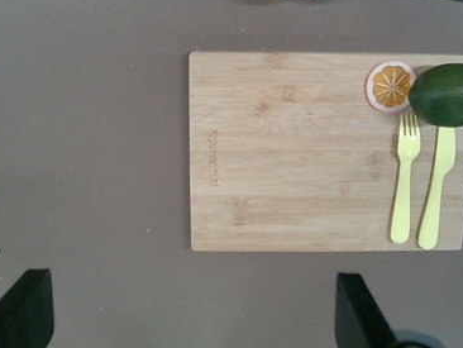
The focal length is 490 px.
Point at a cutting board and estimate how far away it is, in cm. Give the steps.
Position in the image: (294, 155)
Opposite edges: (337, 53), (337, 251)
Apparent span = 251 - 53 = 198 px
Physical span: about 23.7 cm
Distance from the camera = focal length * physical span / apparent span = 490 * 23.7 / 198 = 58.7 cm
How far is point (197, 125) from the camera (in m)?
0.550
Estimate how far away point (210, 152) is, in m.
0.558
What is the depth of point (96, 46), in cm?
54.3
